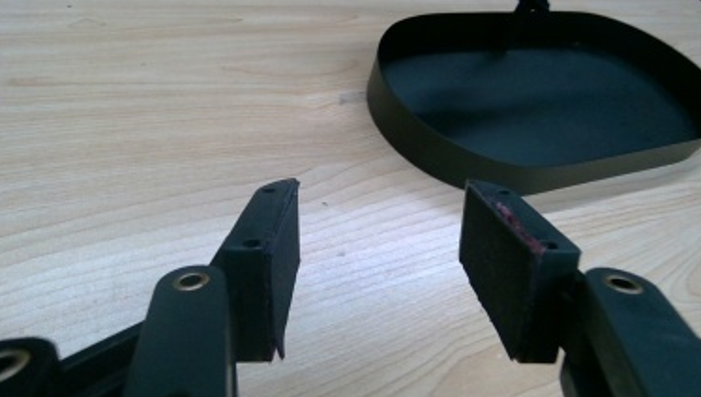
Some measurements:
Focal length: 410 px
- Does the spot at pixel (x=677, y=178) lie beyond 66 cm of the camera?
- no
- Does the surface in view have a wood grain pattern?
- Yes, the surface is light-coloured with a visible wood grain.
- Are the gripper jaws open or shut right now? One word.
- Open
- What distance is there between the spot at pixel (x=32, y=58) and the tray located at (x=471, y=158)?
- approx. 26.3 cm
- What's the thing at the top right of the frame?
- It's a dark, shallow tray with rounded ends and a raised rim.
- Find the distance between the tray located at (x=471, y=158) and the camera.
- approx. 22.5 cm
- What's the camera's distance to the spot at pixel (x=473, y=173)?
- approx. 23.3 cm
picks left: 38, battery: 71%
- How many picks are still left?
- There are 38 picks left.
